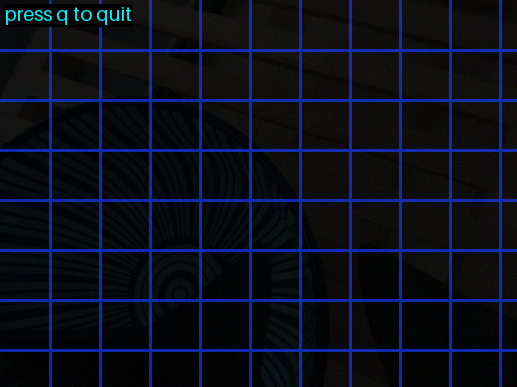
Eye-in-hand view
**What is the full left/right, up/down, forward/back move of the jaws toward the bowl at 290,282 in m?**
Left: 0.008 metres, down: 0.010 metres, forward: 0.002 metres.

